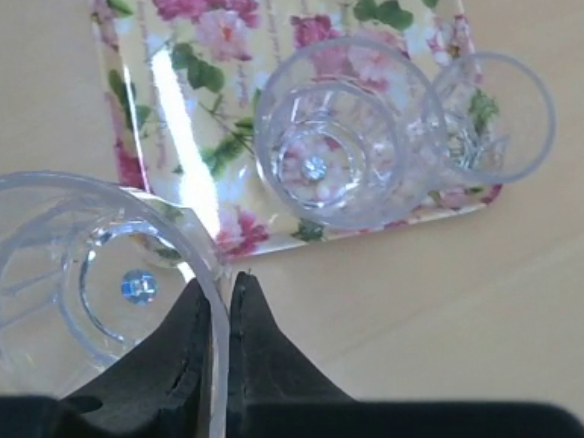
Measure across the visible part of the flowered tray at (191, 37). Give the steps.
Real size ≈ 21.3 cm
Opposite edges: (100, 56), (462, 15)
Apparent size = √((462 - 100)² + (56 - 15)²) = 364 px
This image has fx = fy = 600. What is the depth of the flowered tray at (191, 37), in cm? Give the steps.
Distance from the camera = focal length · real size / apparent size = 600 · 21.3 / 364 = 35.1 cm
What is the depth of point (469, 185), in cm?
34.2
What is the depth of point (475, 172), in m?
0.342
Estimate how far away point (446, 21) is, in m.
0.357
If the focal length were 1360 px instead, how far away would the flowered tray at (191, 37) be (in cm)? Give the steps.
Distance from the camera = focal length · real size / apparent size = 1360 · 21.3 / 364 = 79.6 cm
